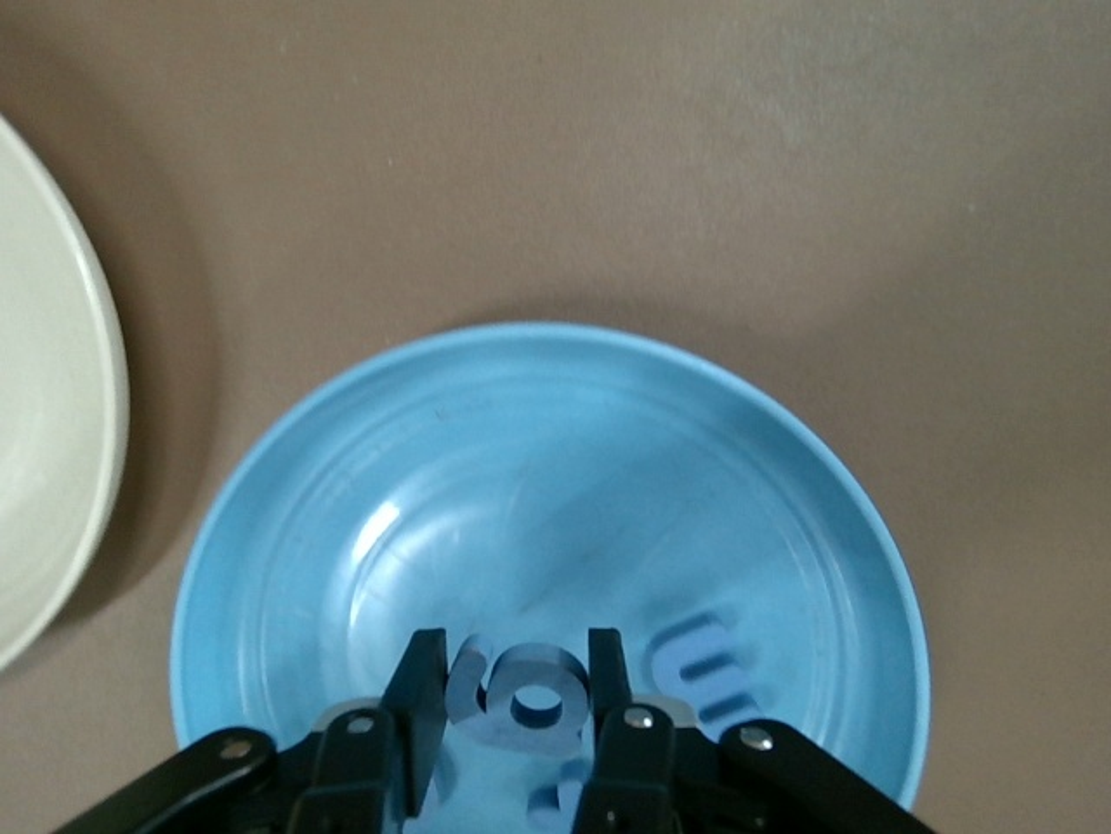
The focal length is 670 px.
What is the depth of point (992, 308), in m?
0.181
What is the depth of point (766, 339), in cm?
18.5
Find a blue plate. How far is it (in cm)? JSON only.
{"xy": [507, 482], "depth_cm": 19.1}
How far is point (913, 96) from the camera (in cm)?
17.5
